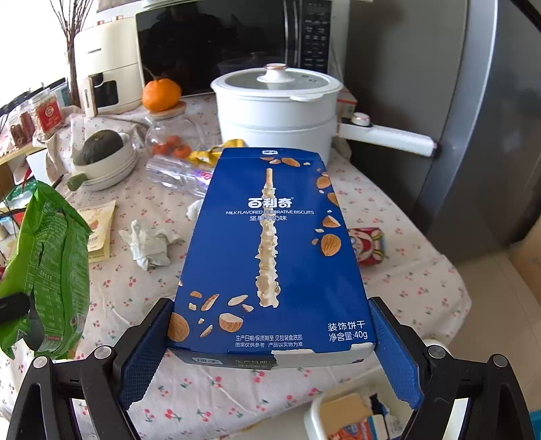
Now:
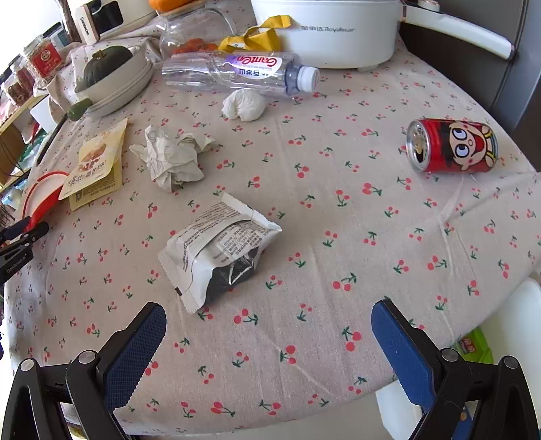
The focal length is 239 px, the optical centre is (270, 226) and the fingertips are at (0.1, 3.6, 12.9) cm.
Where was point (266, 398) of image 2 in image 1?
[201, 408]
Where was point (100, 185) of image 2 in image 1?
[92, 254]
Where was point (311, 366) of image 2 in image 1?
[232, 390]
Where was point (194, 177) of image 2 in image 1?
[164, 263]
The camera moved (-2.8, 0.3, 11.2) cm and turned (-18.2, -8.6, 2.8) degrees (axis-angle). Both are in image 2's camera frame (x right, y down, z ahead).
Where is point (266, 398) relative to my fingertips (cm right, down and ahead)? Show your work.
Same point in image 1: (201, 408)
Lens distortion: too large to triangulate
Depth by eye ≈ 14.0 cm
Right of the camera ≈ -0.3 cm
Down from the camera ≈ 12.5 cm
From the fingertips = (right, down, depth) - fingertips = (-0.3, 12.5, 14.0) - (0.1, 3.6, 12.9) = (-0.4, 8.9, 1.1) cm
Would the fingertips close on that exact spot? no
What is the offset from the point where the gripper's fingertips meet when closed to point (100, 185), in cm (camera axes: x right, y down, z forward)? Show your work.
Same point in image 1: (92, 254)
Lens distortion: too large to triangulate
Depth by eye ≈ 24.4 cm
Right of the camera ≈ -21.6 cm
Down from the camera ≈ -5.1 cm
From the fingertips = (right, down, depth) - fingertips = (-21.6, -5.1, 24.4) - (0.1, 3.6, 12.9) = (-21.7, -8.7, 11.5) cm
Would the fingertips close on that exact spot? no
